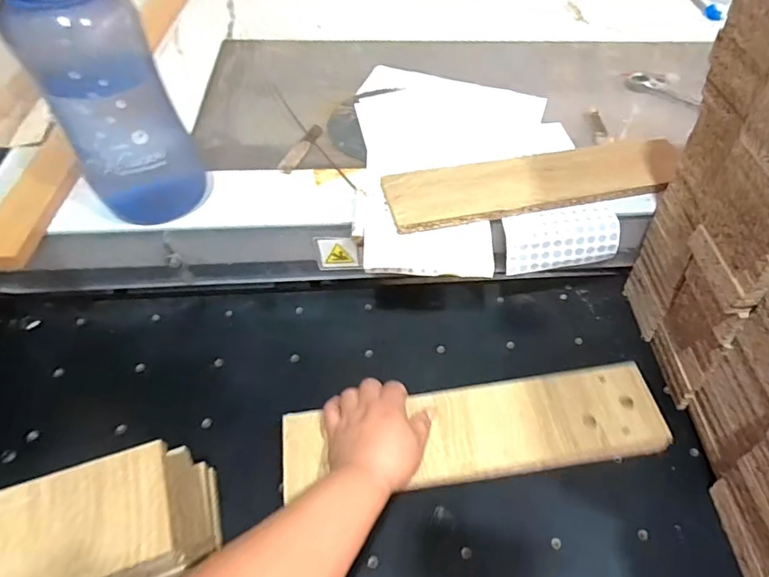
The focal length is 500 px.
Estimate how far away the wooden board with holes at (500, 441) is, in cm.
49.9
